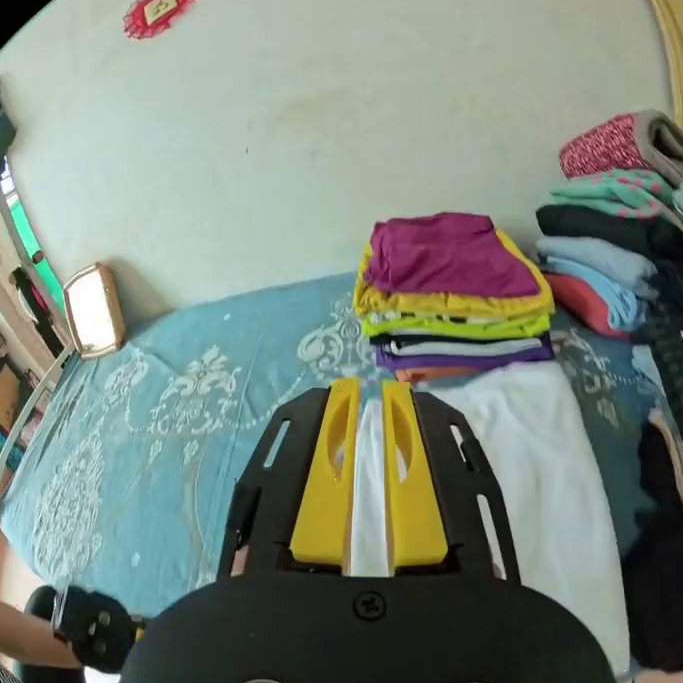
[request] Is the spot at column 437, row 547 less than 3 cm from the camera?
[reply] No.
